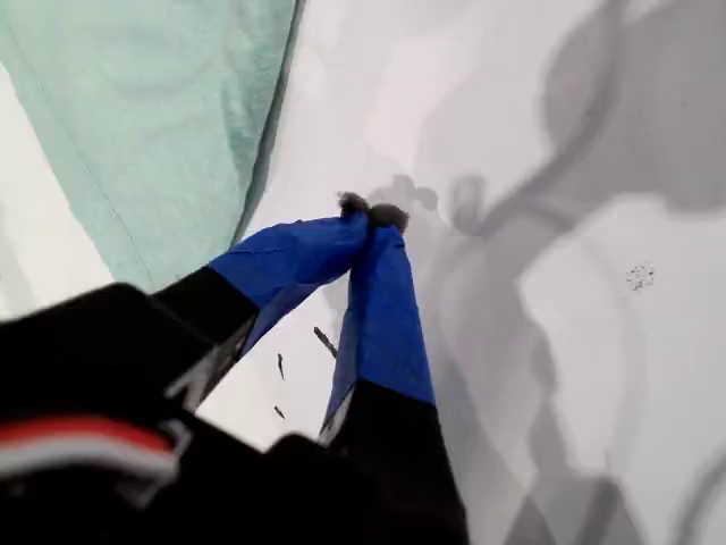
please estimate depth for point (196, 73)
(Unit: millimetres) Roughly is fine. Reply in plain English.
Seen from the camera, point (196, 73) lies at a depth of 262 mm.
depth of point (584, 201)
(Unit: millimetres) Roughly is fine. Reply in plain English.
In this image, the depth of point (584, 201) is roughly 180 mm.
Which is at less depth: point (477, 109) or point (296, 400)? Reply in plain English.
Between point (477, 109) and point (296, 400), the lens is nearest to point (477, 109).
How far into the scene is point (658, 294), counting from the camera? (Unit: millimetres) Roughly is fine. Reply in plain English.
Point (658, 294) has a depth from the camera of 170 mm.
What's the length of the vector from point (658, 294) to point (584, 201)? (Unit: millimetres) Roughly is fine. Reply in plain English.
As the crow flies, point (658, 294) to point (584, 201) is 36 mm.
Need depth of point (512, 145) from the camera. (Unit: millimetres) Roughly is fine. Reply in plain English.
Measured from the camera, point (512, 145) is 192 mm away.
